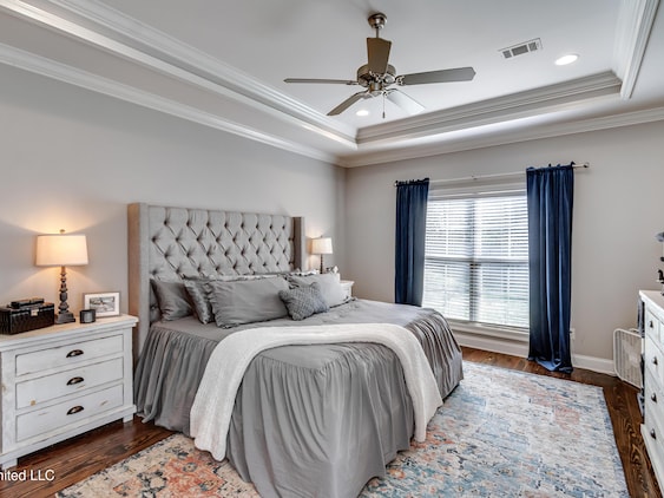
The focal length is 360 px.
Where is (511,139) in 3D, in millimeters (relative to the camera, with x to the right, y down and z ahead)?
(2024, -1232, 4061)

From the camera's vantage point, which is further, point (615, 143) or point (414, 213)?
point (414, 213)

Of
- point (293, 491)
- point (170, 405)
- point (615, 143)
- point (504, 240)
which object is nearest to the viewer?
point (293, 491)

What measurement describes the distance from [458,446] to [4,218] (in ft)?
10.8

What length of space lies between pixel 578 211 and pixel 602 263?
569 millimetres

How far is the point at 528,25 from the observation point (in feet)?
7.66

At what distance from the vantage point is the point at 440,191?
463 cm

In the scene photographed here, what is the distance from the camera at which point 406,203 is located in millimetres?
4790

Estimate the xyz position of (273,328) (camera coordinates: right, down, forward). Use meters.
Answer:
(-0.41, 0.56, 2.50)

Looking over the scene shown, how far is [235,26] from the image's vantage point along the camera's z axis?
231 cm

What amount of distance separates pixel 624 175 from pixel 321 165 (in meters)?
3.39

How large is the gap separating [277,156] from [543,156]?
2990 millimetres

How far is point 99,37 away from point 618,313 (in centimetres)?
488

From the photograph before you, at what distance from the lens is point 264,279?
3155mm

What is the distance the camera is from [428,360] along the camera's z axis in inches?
108

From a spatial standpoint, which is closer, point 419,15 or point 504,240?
point 419,15

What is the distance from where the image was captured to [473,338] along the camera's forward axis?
4.47 meters

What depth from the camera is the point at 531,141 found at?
4.00 m

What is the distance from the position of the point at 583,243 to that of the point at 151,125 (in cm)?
432

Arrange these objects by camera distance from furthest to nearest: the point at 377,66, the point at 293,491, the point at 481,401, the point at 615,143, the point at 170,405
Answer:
the point at 615,143 → the point at 481,401 → the point at 170,405 → the point at 377,66 → the point at 293,491

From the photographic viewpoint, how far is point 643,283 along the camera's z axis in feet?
11.3

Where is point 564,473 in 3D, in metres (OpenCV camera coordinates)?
(1.34, 1.30, 2.08)

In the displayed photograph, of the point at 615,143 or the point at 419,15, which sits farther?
the point at 615,143
